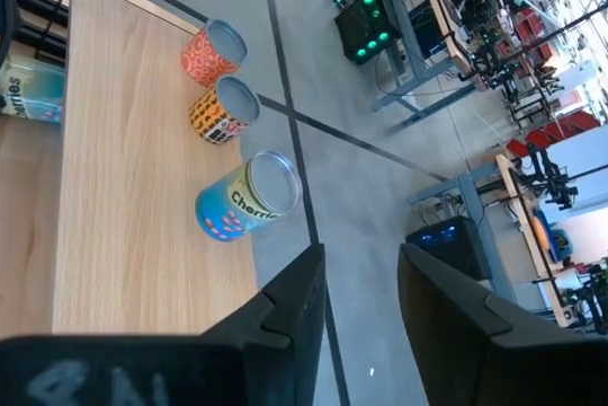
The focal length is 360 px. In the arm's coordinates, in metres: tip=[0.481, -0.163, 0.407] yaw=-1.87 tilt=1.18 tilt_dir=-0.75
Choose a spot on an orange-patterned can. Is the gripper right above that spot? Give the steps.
Orange-patterned can: pixel (214, 54)
Where the gripper would land: (65, 373)
Error right in the picture ≈ 0.012 m
Error up in the picture ≈ 0.341 m
Picture right, in the arm's axes = (cos(yaw), sin(yaw)) = (cos(-1.87), sin(-1.87)) = (-0.295, -0.956)
Picture up, in the arm's axes = (-sin(yaw), cos(yaw)) = (0.956, -0.295)
Move = error right * picture right + error up * picture up = 0.012 * (-0.295, -0.956) + 0.341 * (0.956, -0.295) = (0.322, -0.112) m
Goal = tip + move = (0.481, -0.163) + (0.322, -0.112) = (0.803, -0.275) m
Distance to move = sqrt(0.322^2 + (-0.112)^2) = 0.341 m
Lined up (within 0.02 m)? 0.341 >= 0.02, so no
